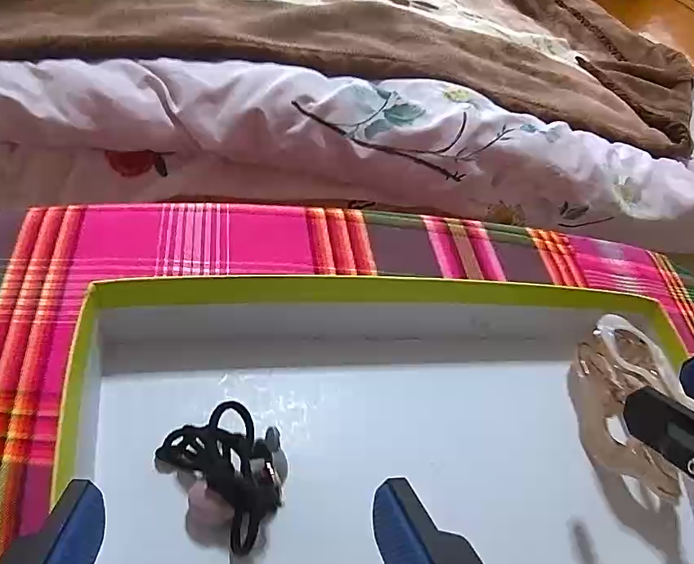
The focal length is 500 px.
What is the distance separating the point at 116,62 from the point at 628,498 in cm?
55.4

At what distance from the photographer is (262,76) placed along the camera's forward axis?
0.481m

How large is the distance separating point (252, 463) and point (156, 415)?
0.046 meters

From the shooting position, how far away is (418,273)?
25.2 centimetres

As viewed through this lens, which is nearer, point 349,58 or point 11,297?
point 11,297

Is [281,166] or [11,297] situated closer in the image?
[11,297]

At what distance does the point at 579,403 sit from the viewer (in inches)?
8.63

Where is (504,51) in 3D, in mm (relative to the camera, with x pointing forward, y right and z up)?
(835, 307, 428)

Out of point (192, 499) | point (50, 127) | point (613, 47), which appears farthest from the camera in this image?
point (613, 47)

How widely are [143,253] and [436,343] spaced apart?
13.7 centimetres

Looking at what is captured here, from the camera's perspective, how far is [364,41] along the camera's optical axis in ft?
2.034

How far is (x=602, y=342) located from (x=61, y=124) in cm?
48.0

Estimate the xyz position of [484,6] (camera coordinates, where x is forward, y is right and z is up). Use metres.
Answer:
(1.165, 0.396, 0.733)

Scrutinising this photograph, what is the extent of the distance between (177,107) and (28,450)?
39.2 cm

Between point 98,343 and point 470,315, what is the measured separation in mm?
151

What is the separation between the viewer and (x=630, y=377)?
0.196m

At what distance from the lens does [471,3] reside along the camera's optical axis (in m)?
1.129

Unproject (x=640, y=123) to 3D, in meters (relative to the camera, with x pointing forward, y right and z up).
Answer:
(0.827, 0.583, 0.322)

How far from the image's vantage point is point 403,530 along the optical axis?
9.4cm

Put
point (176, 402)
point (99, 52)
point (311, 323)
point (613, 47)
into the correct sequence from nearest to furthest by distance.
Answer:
point (176, 402) → point (311, 323) → point (99, 52) → point (613, 47)

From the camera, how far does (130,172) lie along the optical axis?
1.579 ft

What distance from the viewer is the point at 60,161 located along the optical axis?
17.83 inches

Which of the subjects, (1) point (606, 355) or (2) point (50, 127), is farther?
(2) point (50, 127)
